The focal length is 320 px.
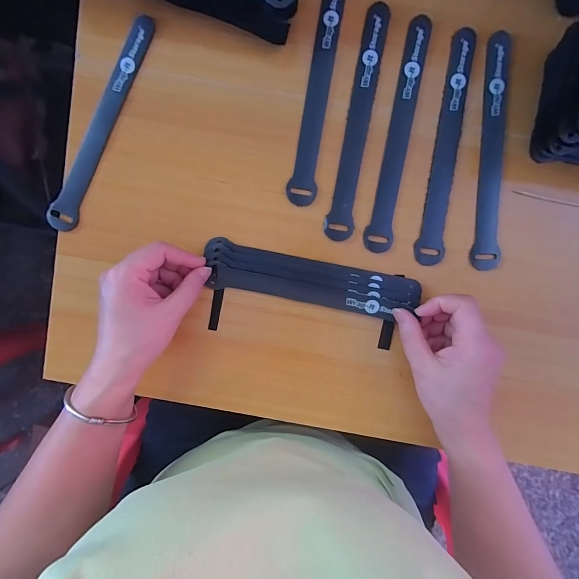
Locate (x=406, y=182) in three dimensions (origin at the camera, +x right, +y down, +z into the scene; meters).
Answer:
(0.107, -0.098, 0.291)

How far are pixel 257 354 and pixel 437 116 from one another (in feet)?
0.91

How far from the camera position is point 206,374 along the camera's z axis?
0.31 m

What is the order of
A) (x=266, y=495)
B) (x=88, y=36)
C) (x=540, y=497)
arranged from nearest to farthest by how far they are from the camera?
(x=266, y=495)
(x=88, y=36)
(x=540, y=497)

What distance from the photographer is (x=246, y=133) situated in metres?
0.29

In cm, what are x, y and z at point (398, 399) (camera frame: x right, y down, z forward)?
(10.2, 10.3, 29.8)

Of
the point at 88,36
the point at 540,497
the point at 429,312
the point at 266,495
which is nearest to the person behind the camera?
the point at 266,495

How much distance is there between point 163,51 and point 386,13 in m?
0.20

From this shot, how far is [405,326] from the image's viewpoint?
27.7cm

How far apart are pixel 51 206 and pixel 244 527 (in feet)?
1.02

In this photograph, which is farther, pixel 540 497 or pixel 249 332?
pixel 540 497

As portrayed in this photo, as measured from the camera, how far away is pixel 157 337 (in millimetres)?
256

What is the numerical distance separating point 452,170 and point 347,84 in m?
0.12

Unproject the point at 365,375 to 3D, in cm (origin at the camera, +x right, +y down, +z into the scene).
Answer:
(7.3, 8.3, 30.7)

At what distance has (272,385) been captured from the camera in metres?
0.32

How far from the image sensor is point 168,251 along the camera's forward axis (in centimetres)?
26.2

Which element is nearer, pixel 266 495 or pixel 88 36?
pixel 266 495

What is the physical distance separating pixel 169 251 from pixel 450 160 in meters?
0.26

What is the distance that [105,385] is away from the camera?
0.24m

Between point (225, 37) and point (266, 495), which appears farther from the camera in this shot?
point (225, 37)

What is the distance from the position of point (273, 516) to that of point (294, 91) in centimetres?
32.9

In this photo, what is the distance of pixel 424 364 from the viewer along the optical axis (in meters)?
0.27

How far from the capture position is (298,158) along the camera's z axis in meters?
0.29
